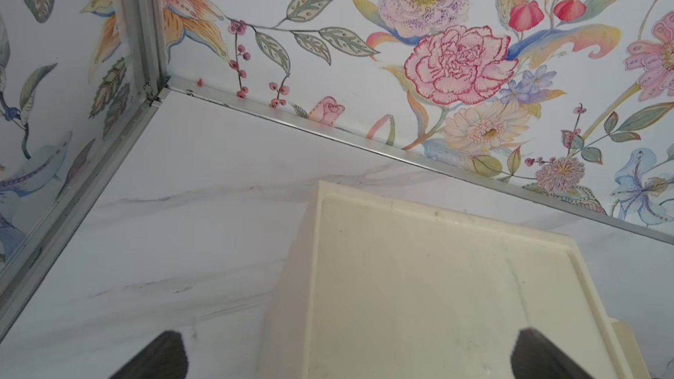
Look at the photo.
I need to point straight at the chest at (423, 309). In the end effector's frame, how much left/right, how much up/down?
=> 3.8cm to the right, then 6.0cm down
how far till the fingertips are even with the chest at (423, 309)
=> About 6.5cm
